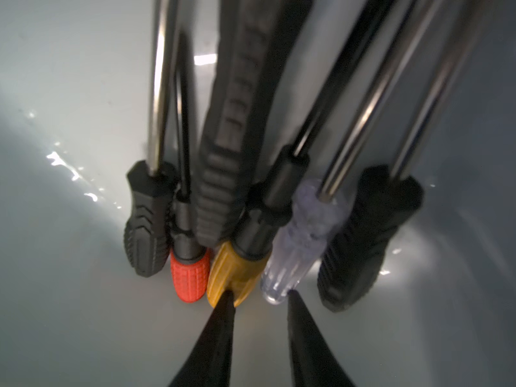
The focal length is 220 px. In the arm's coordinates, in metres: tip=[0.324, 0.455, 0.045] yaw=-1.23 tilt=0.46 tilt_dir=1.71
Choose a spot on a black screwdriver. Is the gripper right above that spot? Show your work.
Black screwdriver: at (147, 230)
Spot straight below the gripper: (279, 283)
Offset right in the picture ≈ -0.049 m
Offset up in the picture ≈ 0.032 m
Picture right, in the arm's axes = (cos(yaw), sin(yaw)) = (cos(-1.23), sin(-1.23)) = (0.334, -0.942)
Picture up, in the arm's axes = (-sin(yaw), cos(yaw)) = (0.942, 0.334)
Move = offset right * picture right + offset up * picture up = -0.049 * (0.334, -0.942) + 0.032 * (0.942, 0.334) = (0.014, 0.057) m
Target = tip + move = (0.324, 0.455) + (0.014, 0.057) = (0.338, 0.512) m
Distance to move = sqrt(0.014^2 + 0.057^2) = 0.059 m
Lined up (within 0.02 m)? 0.059 >= 0.02, so no
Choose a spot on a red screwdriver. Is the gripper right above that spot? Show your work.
Red screwdriver: at (189, 278)
Spot straight below the gripper: (279, 283)
Offset right in the picture ≈ -0.042 m
Offset up in the picture ≈ 0.001 m
Picture right, in the arm's axes = (cos(yaw), sin(yaw)) = (cos(-1.23), sin(-1.23)) = (0.334, -0.942)
Picture up, in the arm's axes = (-sin(yaw), cos(yaw)) = (0.942, 0.334)
Move = offset right * picture right + offset up * picture up = -0.042 * (0.334, -0.942) + 0.001 * (0.942, 0.334) = (-0.013, 0.040) m
Target = tip + move = (0.324, 0.455) + (-0.013, 0.040) = (0.311, 0.495) m
Distance to move = sqrt((-0.013)^2 + 0.040^2) = 0.042 m
Lined up (within 0.02 m)? 0.042 >= 0.02, so no
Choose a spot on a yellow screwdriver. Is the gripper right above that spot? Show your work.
Yellow screwdriver: at (234, 278)
Spot straight below the gripper: (279, 283)
Offset right in the picture ≈ -0.015 m
Offset up in the picture ≈ 0.011 m
Picture right, in the arm's axes = (cos(yaw), sin(yaw)) = (cos(-1.23), sin(-1.23)) = (0.334, -0.942)
Picture up, in the arm's axes = (-sin(yaw), cos(yaw)) = (0.942, 0.334)
Move = offset right * picture right + offset up * picture up = -0.015 * (0.334, -0.942) + 0.011 * (0.942, 0.334) = (0.005, 0.018) m
Target = tip + move = (0.324, 0.455) + (0.005, 0.018) = (0.329, 0.473) m
Distance to move = sqrt(0.005^2 + 0.018^2) = 0.019 m
Lined up (within 0.02 m)? 0.019 < 0.02, so yes
